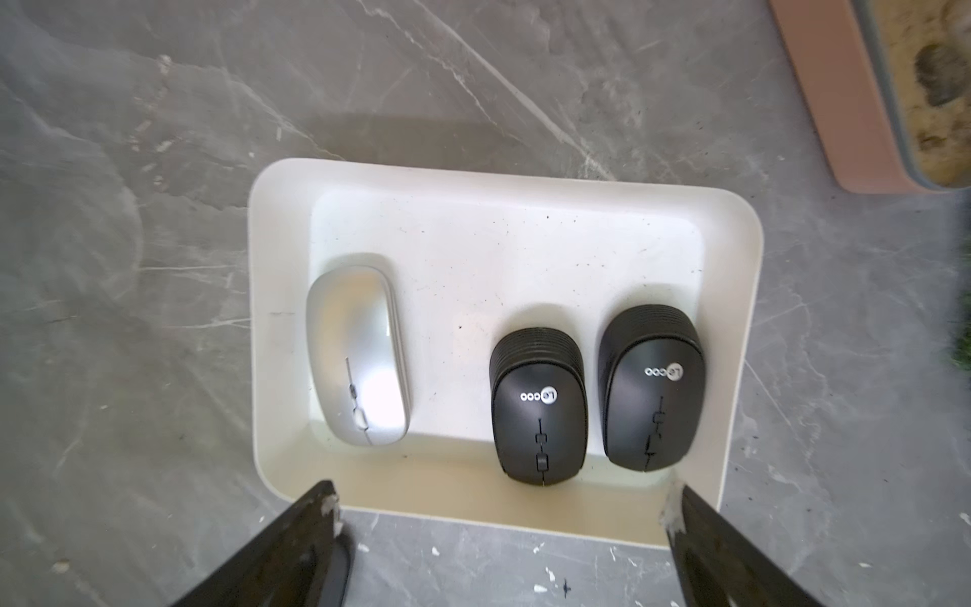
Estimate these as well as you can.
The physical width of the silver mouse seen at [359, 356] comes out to 6 cm.
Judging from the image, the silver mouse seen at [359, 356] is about 11 cm long.
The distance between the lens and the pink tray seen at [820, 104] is 19 cm.
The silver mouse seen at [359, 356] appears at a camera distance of 22 cm.
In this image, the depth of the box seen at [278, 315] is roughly 22 cm.
